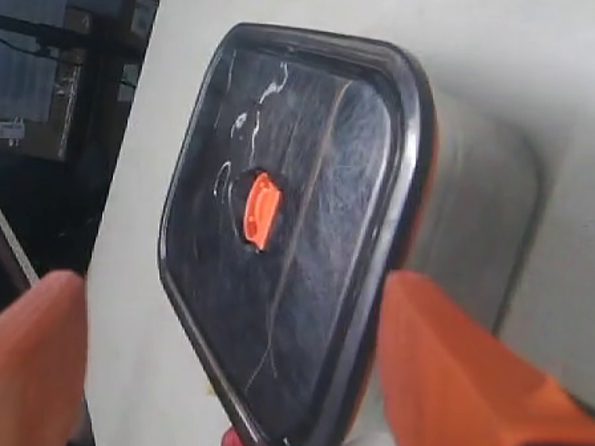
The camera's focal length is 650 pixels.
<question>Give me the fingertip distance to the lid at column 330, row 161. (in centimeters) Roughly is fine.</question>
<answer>12 cm.</answer>
